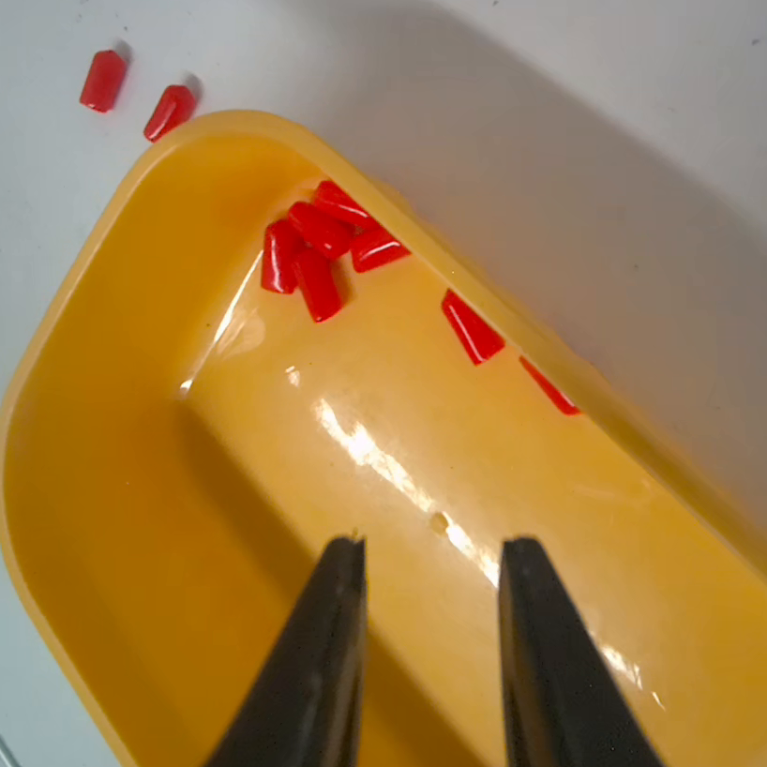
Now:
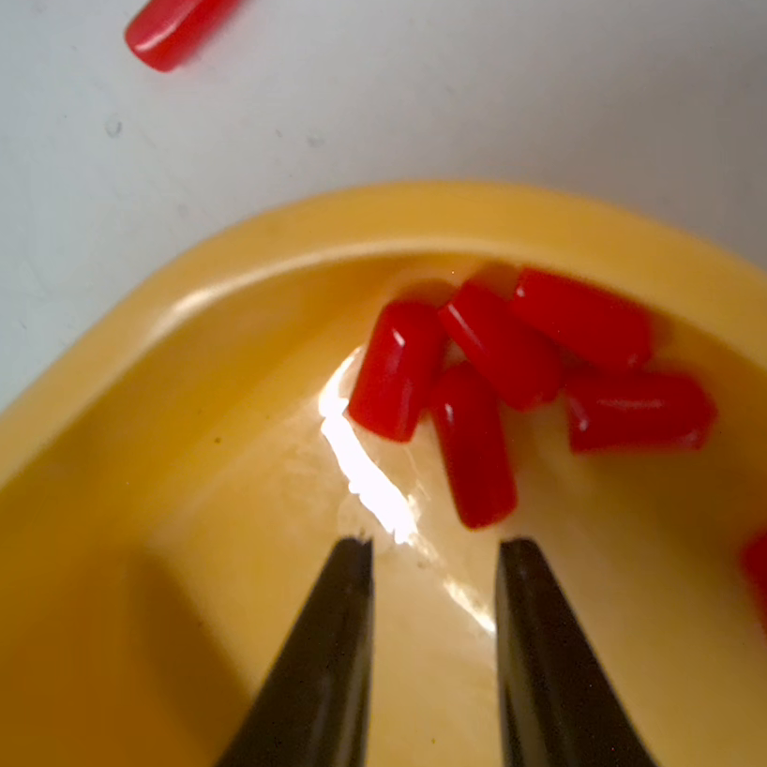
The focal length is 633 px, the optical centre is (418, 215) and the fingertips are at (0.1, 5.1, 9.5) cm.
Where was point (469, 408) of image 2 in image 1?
[312, 266]
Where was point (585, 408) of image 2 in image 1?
[362, 253]
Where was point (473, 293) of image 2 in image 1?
[301, 206]
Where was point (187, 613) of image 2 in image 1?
[207, 434]
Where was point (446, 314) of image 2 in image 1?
[293, 222]
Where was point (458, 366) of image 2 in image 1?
[304, 247]
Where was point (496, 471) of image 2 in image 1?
[329, 291]
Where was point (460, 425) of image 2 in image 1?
[309, 275]
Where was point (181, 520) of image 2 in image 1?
[194, 376]
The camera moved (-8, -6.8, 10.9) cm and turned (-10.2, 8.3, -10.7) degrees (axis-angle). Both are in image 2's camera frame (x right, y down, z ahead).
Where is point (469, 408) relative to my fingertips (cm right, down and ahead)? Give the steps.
Match in image 1: (312, 266)
Lens distortion: small
Corrected for the turn = (312, 266) rotated by (10.2, -8.3, 10.7) degrees = (217, 123)
Disparity in y = 123 - 408 = -285 px
Pixels from centre = 123 - 215 = -92 px
Depth = (focal length · move down - pixels from centre · move ahead) / disparity = (633 · (-6.8) - (-92) · 10.9) / (-285) = (-4304.4 - (-1002.8)) / (-285) = -3301.6 / (-285) = 11.6 cm
Right of the camera ≈ 0.9 cm
Down from the camera ≈ 3.3 cm
From the fingertips = (right, down, depth) - fingertips = (0.9, 3.3, 11.6) - (0.1, 5.1, 9.5) = (0.8, -1.8, 2.1) cm
Between the fingers? no
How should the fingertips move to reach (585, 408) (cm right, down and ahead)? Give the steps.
Match in image 1: (362, 253)
Lens distortion: small
Corrected for the turn = (362, 253) rotated by (10.2, -8.3, 10.7) degrees = (272, 120)
Disparity in x = 272 - 585 = -313 px
Pixels from centre = 272 - 418 = -146 px
Depth = (focal length · move right - pixels from centre · move ahead) / disparity = (633 · (-8) - (-146) · 10.9) / (-313) = (-5064 - (-1591.4)) / (-313) = -3472.6 / (-313) = 11.1 cm
Right of the camera ≈ 2.9 cm
Down from the camera ≈ 3.2 cm
From the fingertips = (right, down, depth) - fingertips = (2.9, 3.2, 11.1) - (0.1, 5.1, 9.5) = (2.8, -1.9, 1.6) cm
Between the fingers? no
